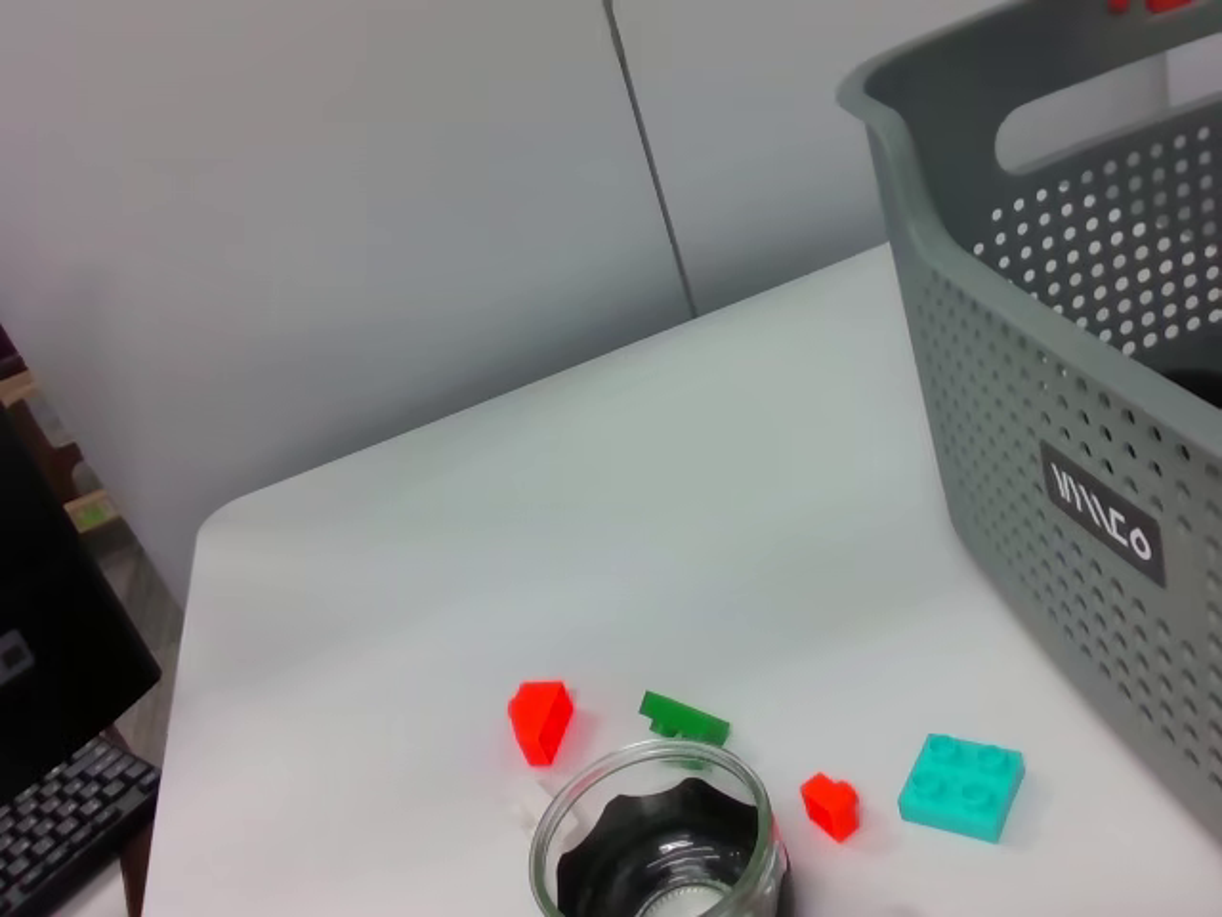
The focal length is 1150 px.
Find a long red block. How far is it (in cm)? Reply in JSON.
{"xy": [541, 707], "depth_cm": 45.8}
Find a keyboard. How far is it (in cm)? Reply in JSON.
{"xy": [69, 822], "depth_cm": 80.2}
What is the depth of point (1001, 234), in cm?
46.7
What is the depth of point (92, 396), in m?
0.705
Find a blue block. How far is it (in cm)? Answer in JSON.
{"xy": [961, 788], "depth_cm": 37.3}
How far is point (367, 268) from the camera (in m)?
0.710
